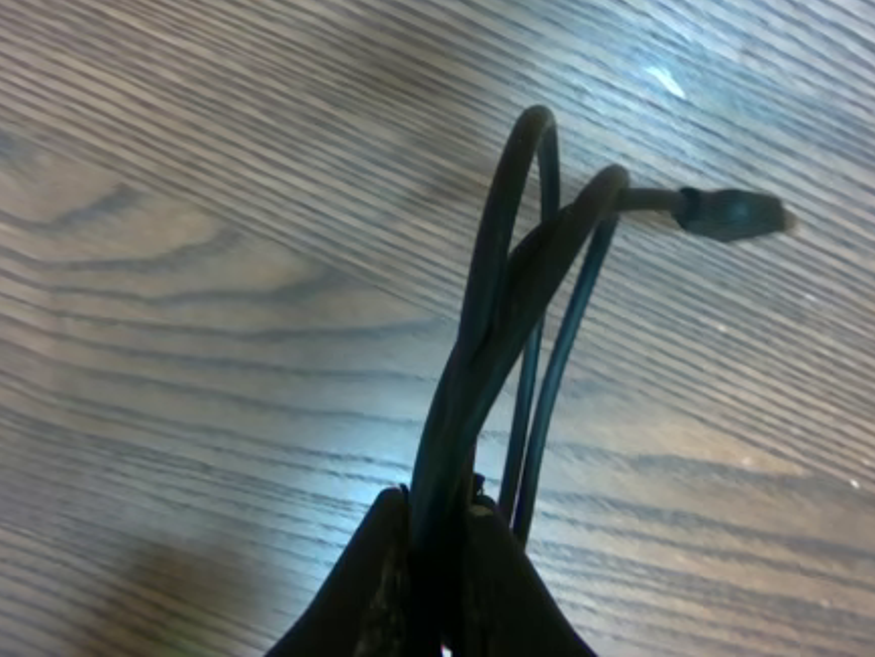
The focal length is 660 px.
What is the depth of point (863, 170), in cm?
17.1
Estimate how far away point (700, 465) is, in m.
0.193
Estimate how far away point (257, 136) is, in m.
0.177
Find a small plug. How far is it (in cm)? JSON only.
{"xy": [730, 215], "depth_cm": 17.5}
